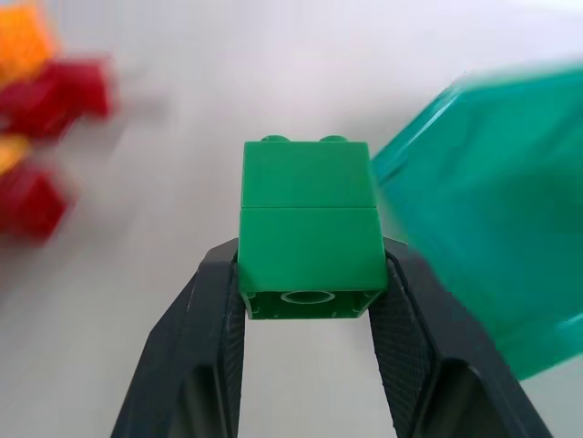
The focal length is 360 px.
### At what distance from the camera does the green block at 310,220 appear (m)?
Around 0.084 metres.

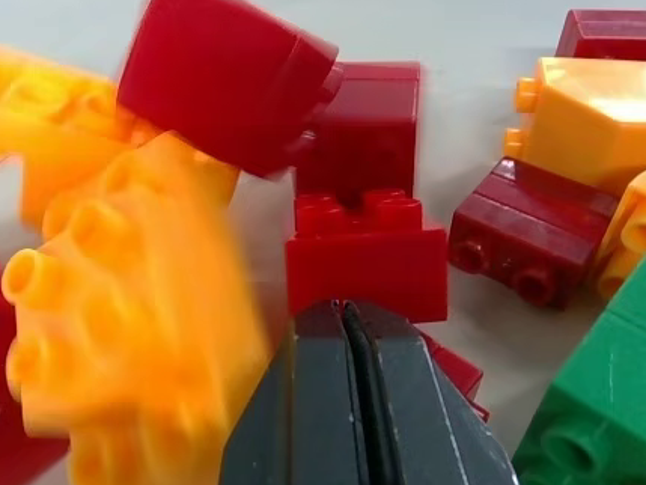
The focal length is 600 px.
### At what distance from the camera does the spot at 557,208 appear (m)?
Around 0.145 metres.

